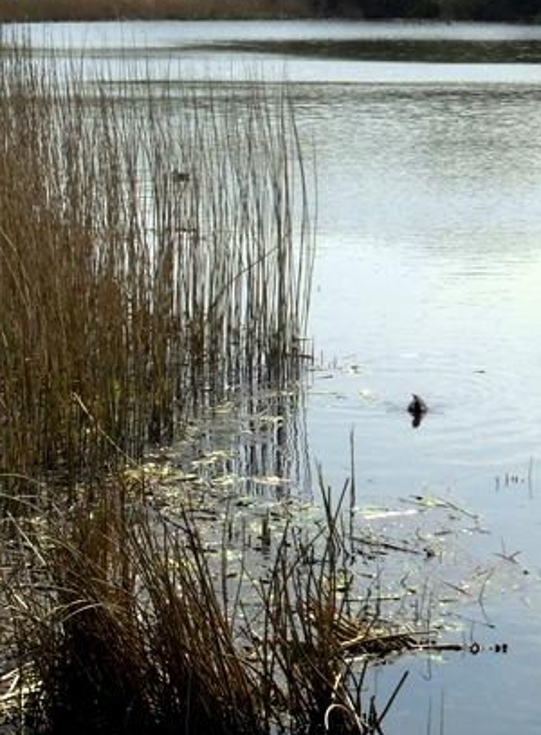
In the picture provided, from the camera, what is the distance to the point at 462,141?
58.6ft

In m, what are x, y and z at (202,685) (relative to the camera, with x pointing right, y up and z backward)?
(-0.15, -0.69, -3.63)

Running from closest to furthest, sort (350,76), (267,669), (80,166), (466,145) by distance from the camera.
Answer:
1. (267,669)
2. (80,166)
3. (466,145)
4. (350,76)

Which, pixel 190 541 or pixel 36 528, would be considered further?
pixel 36 528

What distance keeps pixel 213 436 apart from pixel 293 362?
1.38 metres

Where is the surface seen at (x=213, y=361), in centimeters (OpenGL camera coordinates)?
(-25, 3, -732)

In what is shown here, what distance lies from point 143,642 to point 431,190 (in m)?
10.9

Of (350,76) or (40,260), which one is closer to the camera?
(40,260)

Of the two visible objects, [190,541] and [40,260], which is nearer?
[190,541]

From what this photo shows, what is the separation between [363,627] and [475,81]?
2398 centimetres

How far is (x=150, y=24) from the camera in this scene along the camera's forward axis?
47117mm

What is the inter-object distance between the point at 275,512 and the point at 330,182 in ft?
30.8

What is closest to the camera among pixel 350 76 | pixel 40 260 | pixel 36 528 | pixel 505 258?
pixel 36 528

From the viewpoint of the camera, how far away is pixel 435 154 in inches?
658

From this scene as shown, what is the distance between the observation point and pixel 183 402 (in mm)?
6825

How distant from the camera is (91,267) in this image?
6.37 m

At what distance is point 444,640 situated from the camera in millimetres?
4342

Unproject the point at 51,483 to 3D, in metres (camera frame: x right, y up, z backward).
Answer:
(-0.70, -0.37, -5.32)

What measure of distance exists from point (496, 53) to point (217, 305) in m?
31.3

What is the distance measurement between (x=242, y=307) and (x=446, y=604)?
162 inches

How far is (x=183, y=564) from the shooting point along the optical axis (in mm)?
3688

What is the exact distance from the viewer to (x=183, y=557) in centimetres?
374

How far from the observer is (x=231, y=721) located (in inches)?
144
